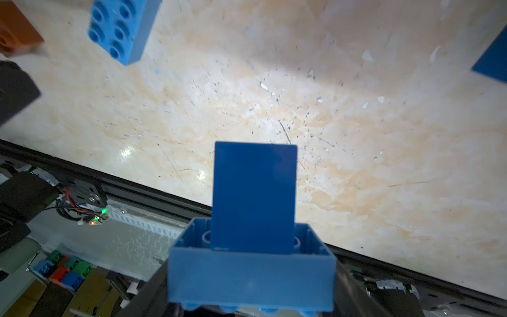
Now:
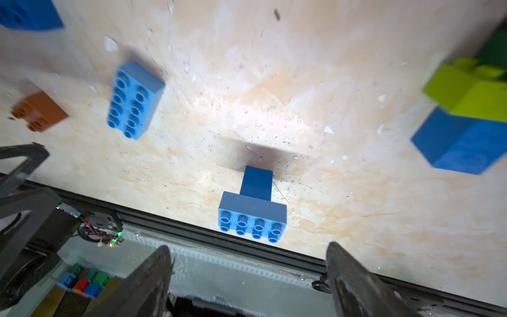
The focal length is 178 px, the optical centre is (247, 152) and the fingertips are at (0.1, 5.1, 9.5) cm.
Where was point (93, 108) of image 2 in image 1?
[74, 29]
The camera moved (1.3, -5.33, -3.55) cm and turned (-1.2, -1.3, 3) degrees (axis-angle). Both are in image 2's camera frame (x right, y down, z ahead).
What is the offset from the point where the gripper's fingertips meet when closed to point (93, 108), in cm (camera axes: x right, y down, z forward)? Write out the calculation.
In image 1: (74, 29)
Lens distortion: small
With the camera's turn undone = (74, 29) rotated by (1.2, 1.3, -3) degrees = (73, 35)
Disparity in y = 35 - 108 = -73 px
Pixels from centre = 35 - 152 = -117 px
Depth = (focal length * move down - pixels from centre * move ahead) / disparity = (178 * (-5.33) - (-117) * (-3.55)) / (-73) = (-948.74 - 415.35) / (-73) = -1364.09 / (-73) = 18.7 cm
Right of the camera ~ -16.3 cm
Down from the camera ~ -4.3 cm
From the fingertips = (right, down, depth) - fingertips = (-16.3, -4.3, 18.7) - (0.1, 5.1, 9.5) = (-16.4, -9.4, 9.2) cm
Between the fingers? no
